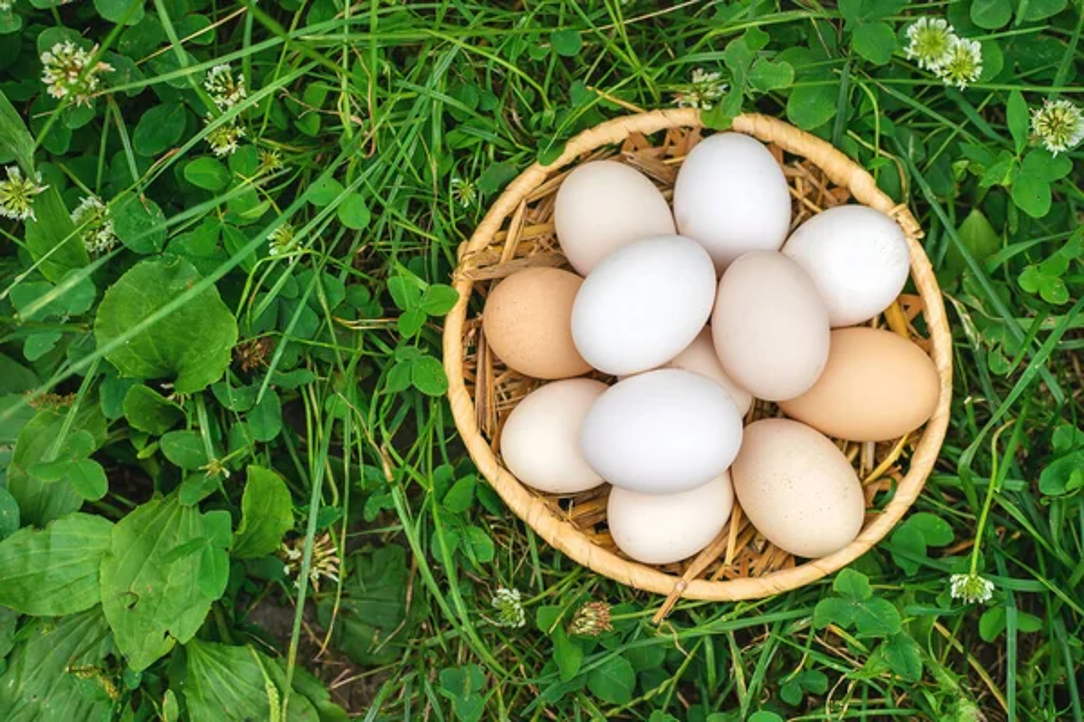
Query: Camera-to-brown egg at column 869, row 387 range? (Unit: cm)
Result: 62.3 centimetres or so.
Query: From the white clover flower at column 71, row 73, how far is the basket rim at column 570, row 531? (Unit: cm)
Result: Somewhere around 25.4 centimetres.
Query: How far away from the viewer does the basket rim sit? (Unit: cm)
Result: Depth: 64.7 centimetres.
Query: Along the viewing direction, how far away is the white clover flower at column 71, row 73? (Unit: cm)
Result: 61.0 centimetres.
Query: Let me know the depth of the white egg at column 662, row 432. (Unit: cm)
Result: Roughly 60.1 centimetres from the viewpoint.
Query: i need the depth for the broad green leaf at column 154, row 580
(Unit: cm)
Result: Close to 63.5 centimetres.
